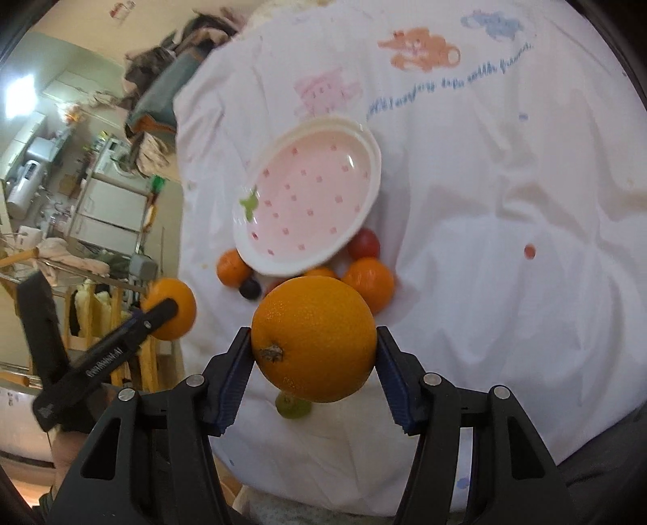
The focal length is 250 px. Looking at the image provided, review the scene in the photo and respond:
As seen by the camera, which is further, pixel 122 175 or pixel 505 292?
pixel 122 175

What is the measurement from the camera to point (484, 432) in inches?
1.98

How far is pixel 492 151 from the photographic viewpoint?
0.163 meters

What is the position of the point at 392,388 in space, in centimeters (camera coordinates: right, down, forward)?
(2.8, 4.3, 7.9)

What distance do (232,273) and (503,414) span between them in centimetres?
27.5

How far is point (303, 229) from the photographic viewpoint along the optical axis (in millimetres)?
273

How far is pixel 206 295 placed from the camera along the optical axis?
1.024 ft

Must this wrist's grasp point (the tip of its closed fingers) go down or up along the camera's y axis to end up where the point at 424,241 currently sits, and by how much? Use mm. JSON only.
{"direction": "up", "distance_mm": 59}

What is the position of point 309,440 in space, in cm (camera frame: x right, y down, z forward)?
(-0.4, 15.3, 18.4)

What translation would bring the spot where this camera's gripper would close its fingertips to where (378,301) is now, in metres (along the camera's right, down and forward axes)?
(0.048, -0.012, 0.054)

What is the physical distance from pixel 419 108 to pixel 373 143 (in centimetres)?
7.5

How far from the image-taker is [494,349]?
12.9cm

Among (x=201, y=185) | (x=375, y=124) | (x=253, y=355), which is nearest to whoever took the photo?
(x=253, y=355)

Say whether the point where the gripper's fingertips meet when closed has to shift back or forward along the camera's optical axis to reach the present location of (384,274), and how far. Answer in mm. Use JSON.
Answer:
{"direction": "forward", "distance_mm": 55}

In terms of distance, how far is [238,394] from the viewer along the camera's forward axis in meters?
0.083

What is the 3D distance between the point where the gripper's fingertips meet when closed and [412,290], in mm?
94

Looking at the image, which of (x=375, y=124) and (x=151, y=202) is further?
(x=151, y=202)

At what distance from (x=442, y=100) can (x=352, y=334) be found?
0.262m

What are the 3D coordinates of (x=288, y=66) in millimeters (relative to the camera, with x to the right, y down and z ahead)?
(-50, -399, 370)

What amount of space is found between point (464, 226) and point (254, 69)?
571 mm

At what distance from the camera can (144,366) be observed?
3.961ft

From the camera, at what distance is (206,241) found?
34.2cm

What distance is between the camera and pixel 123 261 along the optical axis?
1.809m

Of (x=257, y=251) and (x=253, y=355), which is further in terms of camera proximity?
(x=257, y=251)

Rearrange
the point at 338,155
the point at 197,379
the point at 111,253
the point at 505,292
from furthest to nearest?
1. the point at 111,253
2. the point at 338,155
3. the point at 505,292
4. the point at 197,379

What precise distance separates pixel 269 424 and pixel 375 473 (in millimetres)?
115

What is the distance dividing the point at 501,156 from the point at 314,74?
1.093 feet
